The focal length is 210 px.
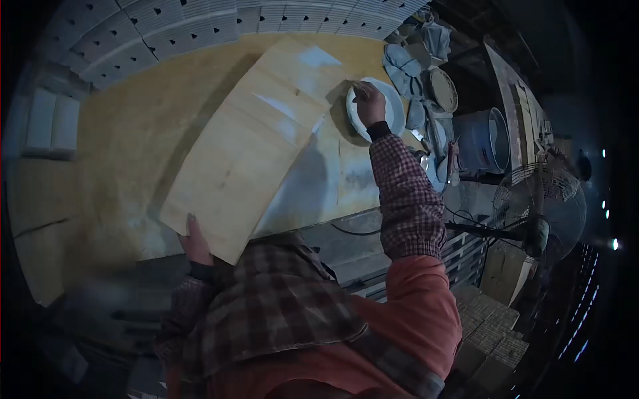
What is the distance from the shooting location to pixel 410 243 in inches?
10.85

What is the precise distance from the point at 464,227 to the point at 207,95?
5.732 feet

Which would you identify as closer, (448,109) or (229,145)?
(229,145)

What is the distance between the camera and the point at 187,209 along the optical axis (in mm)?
341

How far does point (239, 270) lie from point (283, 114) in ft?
1.057

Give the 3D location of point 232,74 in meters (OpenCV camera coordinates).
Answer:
(-0.217, -0.324, 0.461)

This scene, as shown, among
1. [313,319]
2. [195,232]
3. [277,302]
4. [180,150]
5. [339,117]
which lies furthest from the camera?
[339,117]

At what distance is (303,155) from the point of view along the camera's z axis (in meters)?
0.535

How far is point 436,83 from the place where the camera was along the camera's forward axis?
0.581 meters

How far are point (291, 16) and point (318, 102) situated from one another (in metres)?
0.308

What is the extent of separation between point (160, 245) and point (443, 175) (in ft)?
3.195

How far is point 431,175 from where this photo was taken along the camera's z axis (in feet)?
2.160

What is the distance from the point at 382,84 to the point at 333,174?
1.025ft

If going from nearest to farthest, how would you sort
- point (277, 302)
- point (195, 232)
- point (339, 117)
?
point (277, 302)
point (195, 232)
point (339, 117)

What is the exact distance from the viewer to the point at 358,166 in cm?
57.6

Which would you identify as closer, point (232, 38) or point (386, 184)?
point (386, 184)

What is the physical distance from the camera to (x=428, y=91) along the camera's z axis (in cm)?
62.1

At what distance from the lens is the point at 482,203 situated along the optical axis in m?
1.648

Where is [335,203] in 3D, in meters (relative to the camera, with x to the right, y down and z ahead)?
(0.066, 0.031, 0.571)

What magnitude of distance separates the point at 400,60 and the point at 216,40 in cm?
60.7

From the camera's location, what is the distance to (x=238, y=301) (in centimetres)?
25.9

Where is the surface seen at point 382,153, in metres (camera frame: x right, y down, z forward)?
(0.132, -0.072, 0.361)

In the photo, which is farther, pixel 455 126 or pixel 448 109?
pixel 455 126
